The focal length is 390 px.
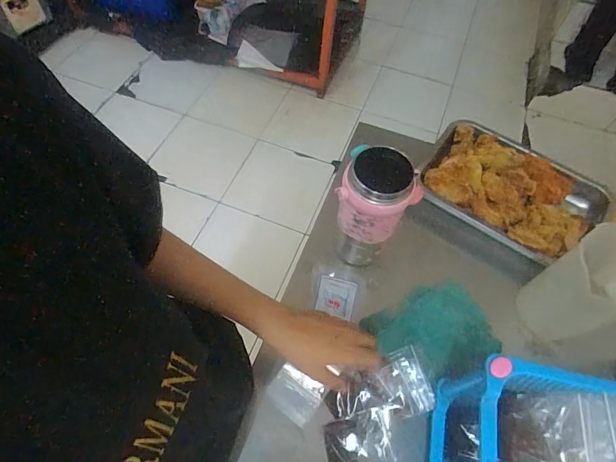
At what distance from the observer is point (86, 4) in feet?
6.780

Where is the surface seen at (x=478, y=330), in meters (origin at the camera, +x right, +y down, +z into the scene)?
(0.253, 0.148, 0.582)

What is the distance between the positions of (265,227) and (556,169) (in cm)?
124.2

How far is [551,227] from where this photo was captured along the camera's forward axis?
0.654m

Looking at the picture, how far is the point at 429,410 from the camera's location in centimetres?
52.2

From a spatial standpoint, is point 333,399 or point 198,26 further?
point 198,26

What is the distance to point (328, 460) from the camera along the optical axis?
504mm

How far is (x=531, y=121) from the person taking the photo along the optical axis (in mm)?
2492

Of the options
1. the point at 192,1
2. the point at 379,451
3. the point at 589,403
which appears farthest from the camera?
the point at 192,1

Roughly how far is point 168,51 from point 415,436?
7.811ft

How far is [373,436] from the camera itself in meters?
0.513

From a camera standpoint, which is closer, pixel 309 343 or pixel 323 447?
pixel 309 343

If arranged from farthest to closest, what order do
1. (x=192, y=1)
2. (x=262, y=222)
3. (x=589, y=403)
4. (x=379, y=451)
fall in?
(x=192, y=1), (x=262, y=222), (x=379, y=451), (x=589, y=403)

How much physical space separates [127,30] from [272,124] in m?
0.978

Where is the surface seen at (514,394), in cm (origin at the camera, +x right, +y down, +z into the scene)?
(21.3, 16.9, 40.7)

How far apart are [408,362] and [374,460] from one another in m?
0.134

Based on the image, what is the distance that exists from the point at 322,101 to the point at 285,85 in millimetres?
232

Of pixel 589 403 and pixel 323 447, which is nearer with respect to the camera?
pixel 589 403

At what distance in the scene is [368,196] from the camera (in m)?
0.490

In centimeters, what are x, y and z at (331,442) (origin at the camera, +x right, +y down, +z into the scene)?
(3.0, 28.1, 51.3)

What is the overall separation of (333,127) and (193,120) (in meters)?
0.750

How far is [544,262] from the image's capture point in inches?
25.48

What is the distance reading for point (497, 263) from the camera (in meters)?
0.704
